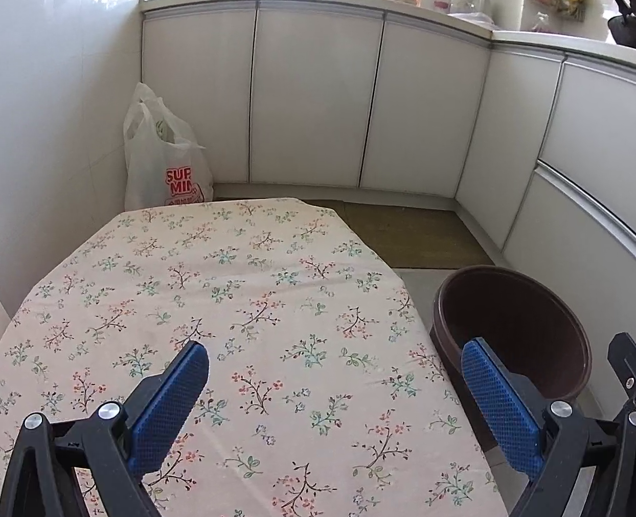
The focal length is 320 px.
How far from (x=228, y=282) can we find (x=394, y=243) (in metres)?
0.711

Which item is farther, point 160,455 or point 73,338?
point 73,338

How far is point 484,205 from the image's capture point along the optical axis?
0.970 m

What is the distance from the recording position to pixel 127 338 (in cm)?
32.9

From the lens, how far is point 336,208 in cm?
118.1

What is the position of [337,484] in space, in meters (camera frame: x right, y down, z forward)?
(0.014, 0.200, 0.226)

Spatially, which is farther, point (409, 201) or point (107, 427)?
point (409, 201)

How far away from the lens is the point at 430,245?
103.1 cm

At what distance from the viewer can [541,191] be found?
0.678m

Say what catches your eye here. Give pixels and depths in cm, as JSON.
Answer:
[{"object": "floral tablecloth", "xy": [239, 307], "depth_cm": 39.4}, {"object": "white plastic shopping bag", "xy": [162, 159], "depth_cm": 82.4}]

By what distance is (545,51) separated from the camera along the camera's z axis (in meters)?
0.558

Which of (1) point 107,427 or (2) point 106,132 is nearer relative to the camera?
(1) point 107,427

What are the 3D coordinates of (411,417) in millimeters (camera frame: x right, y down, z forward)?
(94, 164, 284)

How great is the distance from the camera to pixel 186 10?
713 millimetres

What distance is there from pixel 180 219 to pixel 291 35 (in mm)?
692

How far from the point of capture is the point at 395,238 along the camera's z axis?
1.045 m

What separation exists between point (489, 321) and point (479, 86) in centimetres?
88.5

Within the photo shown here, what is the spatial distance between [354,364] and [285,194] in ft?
3.000
